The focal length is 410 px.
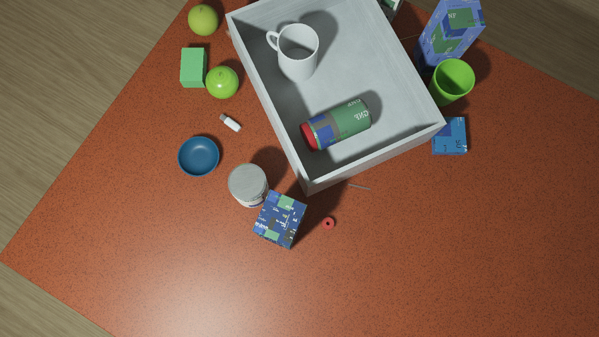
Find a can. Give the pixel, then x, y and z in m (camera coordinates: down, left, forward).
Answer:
[249,184], at (0.031, 0.096, 0.787)

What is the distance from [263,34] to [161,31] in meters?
0.997

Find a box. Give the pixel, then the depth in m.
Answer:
(280, 219), 0.685 m

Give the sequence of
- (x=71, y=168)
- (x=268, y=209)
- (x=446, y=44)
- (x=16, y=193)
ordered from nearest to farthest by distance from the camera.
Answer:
(x=268, y=209)
(x=446, y=44)
(x=71, y=168)
(x=16, y=193)

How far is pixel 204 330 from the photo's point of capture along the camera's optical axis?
831 millimetres

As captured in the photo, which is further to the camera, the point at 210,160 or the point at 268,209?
the point at 210,160

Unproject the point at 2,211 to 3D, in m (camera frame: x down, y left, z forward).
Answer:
(0.167, 1.151, 1.606)

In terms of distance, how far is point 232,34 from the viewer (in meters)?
0.876

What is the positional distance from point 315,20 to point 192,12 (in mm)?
283

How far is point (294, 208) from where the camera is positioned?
0.690 meters

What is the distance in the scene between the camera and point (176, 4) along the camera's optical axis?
1816 millimetres

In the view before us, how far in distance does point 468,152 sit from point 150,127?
2.331 ft

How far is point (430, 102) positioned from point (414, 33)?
25.4cm

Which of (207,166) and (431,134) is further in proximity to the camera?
(207,166)

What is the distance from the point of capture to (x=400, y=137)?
92.4cm

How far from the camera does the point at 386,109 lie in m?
0.939

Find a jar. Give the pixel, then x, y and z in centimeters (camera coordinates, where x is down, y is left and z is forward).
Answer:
(336, 125), at (-8.9, -7.6, 85.5)

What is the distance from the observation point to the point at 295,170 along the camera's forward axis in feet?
2.801

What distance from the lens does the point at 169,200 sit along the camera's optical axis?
2.913ft

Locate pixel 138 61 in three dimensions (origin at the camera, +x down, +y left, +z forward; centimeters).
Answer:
(-45.4, 68.3, 175.4)
